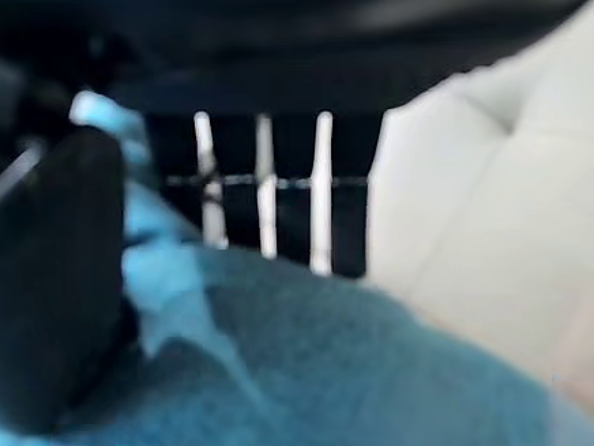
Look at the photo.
Tell me how far into the scene pixel (x=305, y=42) sits, measured from the camera. Answer in metres. Round it.
Answer:
0.06m
What's the straight distance from pixel (x=134, y=134) over to pixel (x=128, y=277) (metres)? Round it.
Answer:
0.04m
For my depth test, please say which of pixel (x=139, y=278) and pixel (x=81, y=248) is the farther object.
Answer:
pixel (x=139, y=278)
Which is nearer to the camera, would you say: pixel (x=380, y=400) or pixel (x=134, y=134)?
Answer:
pixel (x=380, y=400)
How far would I have to move to get from pixel (x=305, y=42) to pixel (x=81, y=248) in a straight line (metres)? Round it.
Answer:
0.05m
How far do you reckon pixel (x=139, y=278) is from pixel (x=380, y=400) (metres)? Round it.
Answer:
0.05m
